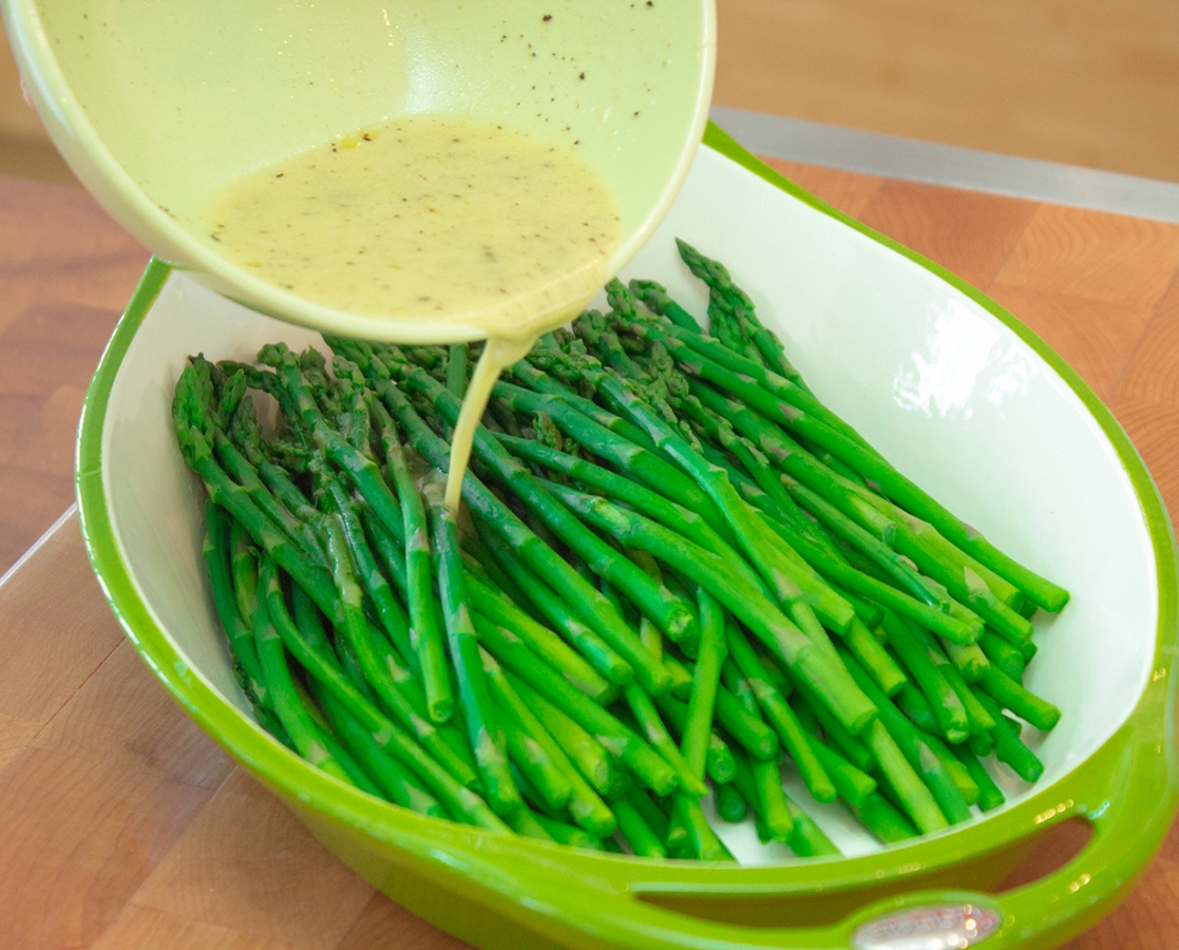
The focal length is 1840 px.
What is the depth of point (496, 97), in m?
0.496
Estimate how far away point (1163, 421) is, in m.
0.580
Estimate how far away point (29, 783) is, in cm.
47.1
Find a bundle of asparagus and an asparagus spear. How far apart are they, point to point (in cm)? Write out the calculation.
Bundle of asparagus: pixel (605, 589), depth ≈ 48.2 cm
Asparagus spear: pixel (471, 661), depth ≈ 44.9 cm
Difference in the image plane ≈ 3.6 cm
Depth difference = 48.2 − 44.9 = 3.3 cm
Distance = √(difference in the image plane² + depth difference²) = √(3.6² + 3.3²) = 4.9 cm
